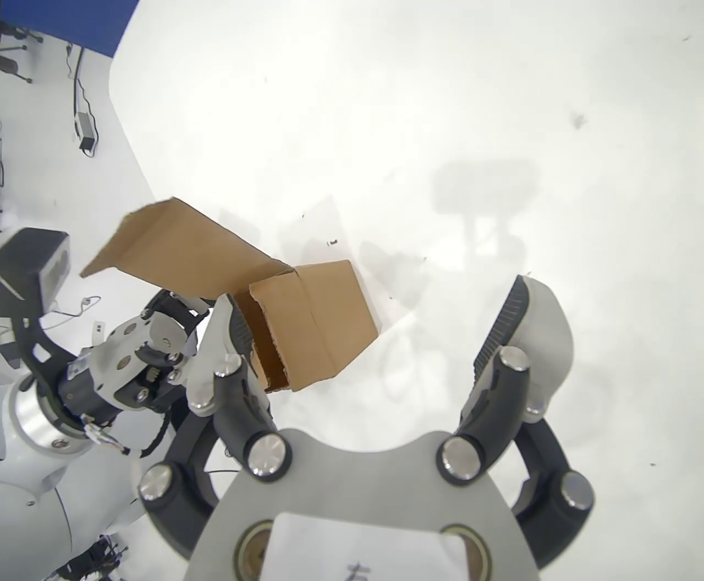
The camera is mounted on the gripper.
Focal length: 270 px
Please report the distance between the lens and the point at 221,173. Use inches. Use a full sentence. Measured from the camera, the point at 221,173 is 11.5 in away.
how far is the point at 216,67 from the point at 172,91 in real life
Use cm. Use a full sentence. The 3D distance between the point at 172,91 and the point at 216,67 comes to 8.4 cm.
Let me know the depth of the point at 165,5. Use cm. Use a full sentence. From the lens, the point at 165,5 is about 29.7 cm away.
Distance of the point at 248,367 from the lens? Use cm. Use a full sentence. The depth of the point at 248,367 is 8.2 cm.
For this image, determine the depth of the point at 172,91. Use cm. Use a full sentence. Along the camera's viewing axis, the point at 172,91 is 30.7 cm out.
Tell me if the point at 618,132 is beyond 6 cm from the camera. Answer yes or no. yes
